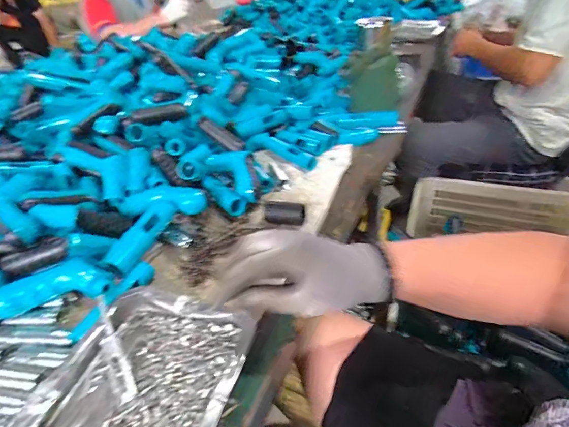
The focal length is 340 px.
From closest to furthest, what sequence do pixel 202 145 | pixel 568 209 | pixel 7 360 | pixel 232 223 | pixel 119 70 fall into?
pixel 7 360 < pixel 232 223 < pixel 202 145 < pixel 119 70 < pixel 568 209

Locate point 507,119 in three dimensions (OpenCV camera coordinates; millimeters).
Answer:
(660, -279, 1012)

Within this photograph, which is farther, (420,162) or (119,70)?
(420,162)

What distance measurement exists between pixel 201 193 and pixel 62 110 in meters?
0.40

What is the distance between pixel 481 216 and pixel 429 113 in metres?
0.38

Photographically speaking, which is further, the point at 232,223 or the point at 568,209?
the point at 568,209

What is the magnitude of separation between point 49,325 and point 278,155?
0.46 meters

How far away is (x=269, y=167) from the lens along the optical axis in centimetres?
62.9

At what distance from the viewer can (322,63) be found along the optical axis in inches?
37.72

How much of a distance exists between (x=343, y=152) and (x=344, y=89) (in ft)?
0.73

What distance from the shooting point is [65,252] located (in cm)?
45.4

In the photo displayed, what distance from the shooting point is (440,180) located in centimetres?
109.0

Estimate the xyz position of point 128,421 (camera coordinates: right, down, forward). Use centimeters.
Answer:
(-15.0, 19.9, 32.9)

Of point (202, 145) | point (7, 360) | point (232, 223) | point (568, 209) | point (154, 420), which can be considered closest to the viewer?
point (154, 420)

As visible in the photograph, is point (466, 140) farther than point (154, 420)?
Yes

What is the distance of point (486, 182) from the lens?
3.514 ft

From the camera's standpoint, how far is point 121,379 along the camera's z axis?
35.3 centimetres

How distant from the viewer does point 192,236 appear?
1.678 ft

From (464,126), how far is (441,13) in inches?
31.80

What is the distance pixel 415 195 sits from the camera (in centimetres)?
113.1

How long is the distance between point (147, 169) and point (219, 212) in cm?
16.1

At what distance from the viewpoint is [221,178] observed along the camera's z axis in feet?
2.03

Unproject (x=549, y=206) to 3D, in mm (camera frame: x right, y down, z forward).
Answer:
(783, -22, 1010)
